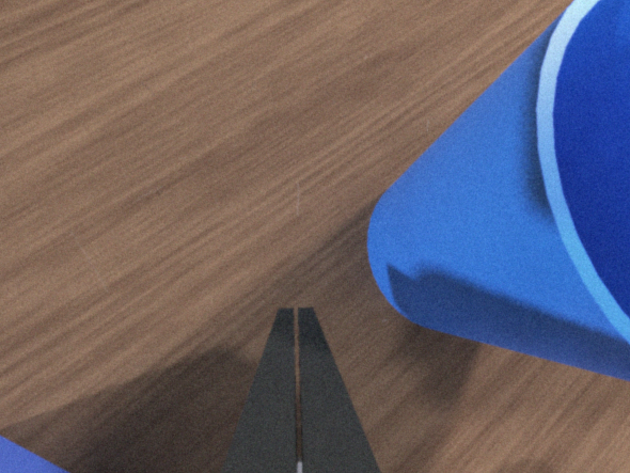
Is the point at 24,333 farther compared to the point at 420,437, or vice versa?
the point at 420,437

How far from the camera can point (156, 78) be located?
0.508 ft

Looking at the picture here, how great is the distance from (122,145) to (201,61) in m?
0.038

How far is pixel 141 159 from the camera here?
14.9 cm

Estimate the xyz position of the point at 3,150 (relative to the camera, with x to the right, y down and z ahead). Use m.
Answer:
(-0.087, -0.024, 0.138)

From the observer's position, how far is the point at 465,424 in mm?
166

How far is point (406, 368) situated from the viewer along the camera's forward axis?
0.536ft

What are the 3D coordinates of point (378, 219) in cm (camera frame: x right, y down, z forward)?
(2.0, -0.5, 15.8)

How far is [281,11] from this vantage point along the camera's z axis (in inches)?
6.78

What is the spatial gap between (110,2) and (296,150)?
7.4 centimetres

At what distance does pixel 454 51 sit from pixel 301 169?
81 mm

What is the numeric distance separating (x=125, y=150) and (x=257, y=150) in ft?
0.132

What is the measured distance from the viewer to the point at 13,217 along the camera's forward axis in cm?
13.6

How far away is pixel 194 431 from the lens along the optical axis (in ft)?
0.463

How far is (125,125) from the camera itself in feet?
0.490
